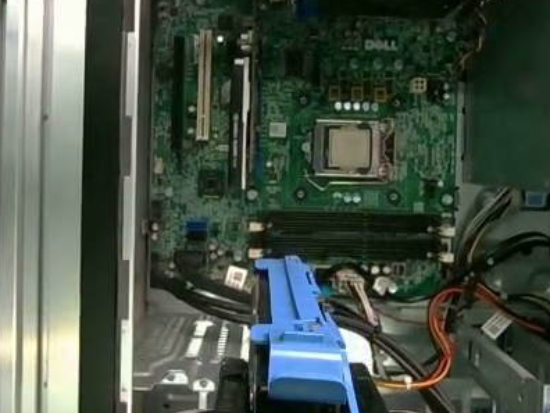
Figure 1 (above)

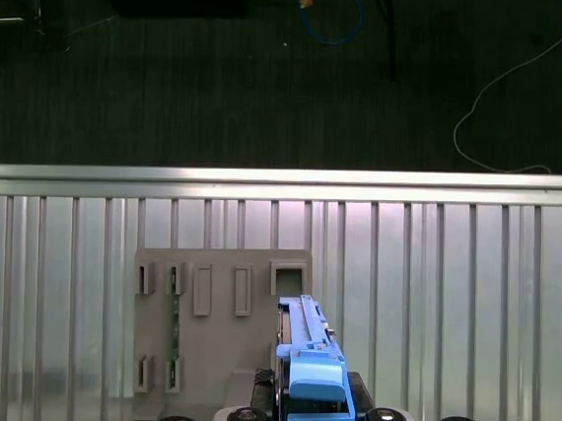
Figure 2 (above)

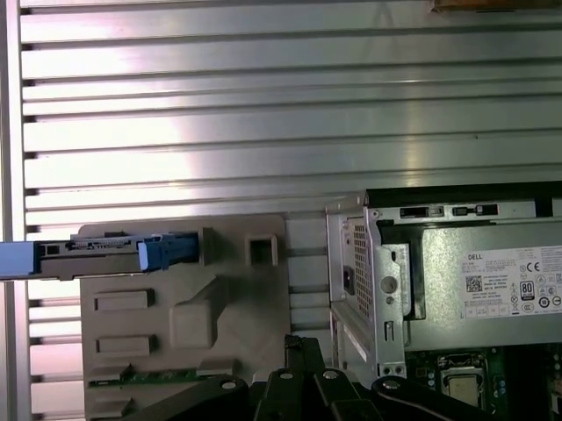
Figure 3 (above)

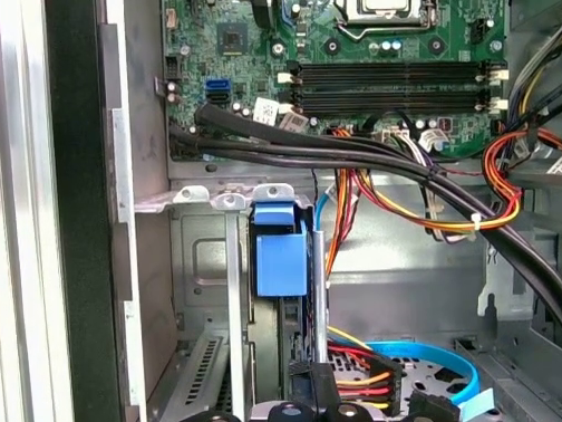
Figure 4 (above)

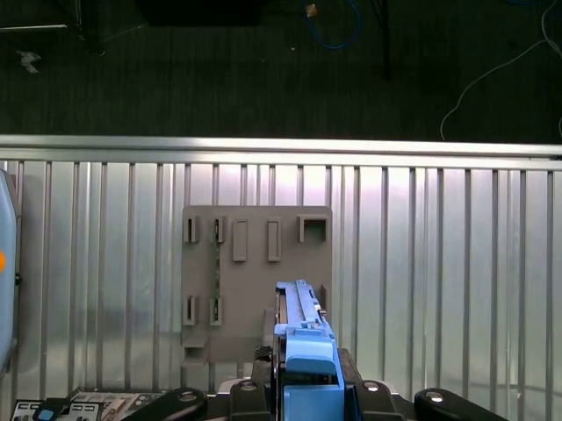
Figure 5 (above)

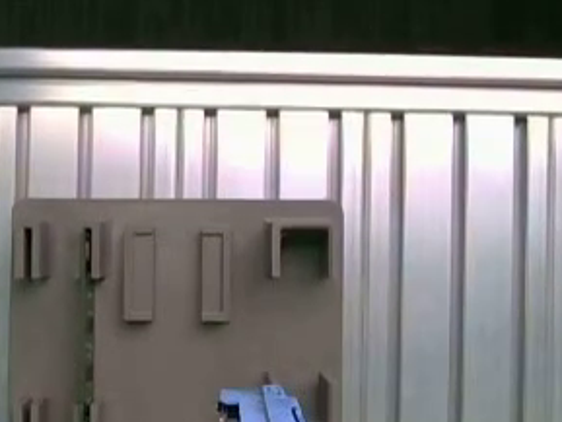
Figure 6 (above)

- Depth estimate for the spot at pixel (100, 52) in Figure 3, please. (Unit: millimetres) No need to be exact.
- 377 millimetres
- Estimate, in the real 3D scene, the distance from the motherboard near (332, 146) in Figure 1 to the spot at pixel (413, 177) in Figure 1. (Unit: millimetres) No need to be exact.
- 70 millimetres
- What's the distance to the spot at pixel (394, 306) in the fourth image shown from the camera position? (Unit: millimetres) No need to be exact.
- 354 millimetres
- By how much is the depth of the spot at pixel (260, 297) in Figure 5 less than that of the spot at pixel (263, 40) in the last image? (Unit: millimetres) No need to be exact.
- 860 millimetres
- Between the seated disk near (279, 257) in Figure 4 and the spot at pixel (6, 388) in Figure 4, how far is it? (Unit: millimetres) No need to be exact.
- 308 millimetres
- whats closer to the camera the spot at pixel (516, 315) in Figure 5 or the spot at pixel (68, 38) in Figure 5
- the spot at pixel (516, 315) in Figure 5
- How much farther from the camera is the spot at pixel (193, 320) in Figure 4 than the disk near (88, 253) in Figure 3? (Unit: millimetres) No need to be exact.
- 133 millimetres
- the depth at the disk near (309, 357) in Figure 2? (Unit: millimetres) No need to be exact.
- 123 millimetres
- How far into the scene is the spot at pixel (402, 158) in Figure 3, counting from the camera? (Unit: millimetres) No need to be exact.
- 380 millimetres
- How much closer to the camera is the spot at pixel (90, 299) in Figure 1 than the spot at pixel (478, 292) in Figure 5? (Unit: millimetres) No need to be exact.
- 206 millimetres
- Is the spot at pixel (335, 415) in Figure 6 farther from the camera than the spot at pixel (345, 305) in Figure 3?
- yes
